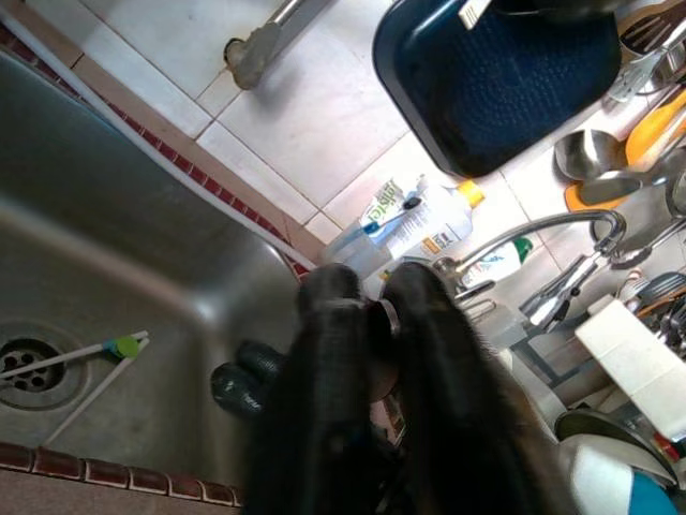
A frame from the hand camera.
Q: please estimate depth for the spot at (63,167)
(Unit: m) Digits only.
A: 0.391
Q: please estimate depth for the spot at (478,237)
(Unit: m) Digits only.
A: 0.721
Q: please estimate depth for the spot at (444,334)
(Unit: m) Digits only.
A: 0.073
Q: please estimate depth for the spot at (463,105)
(Unit: m) Digits only.
A: 0.522
Q: please estimate depth for the spot at (370,269)
(Unit: m) Digits only.
A: 0.577
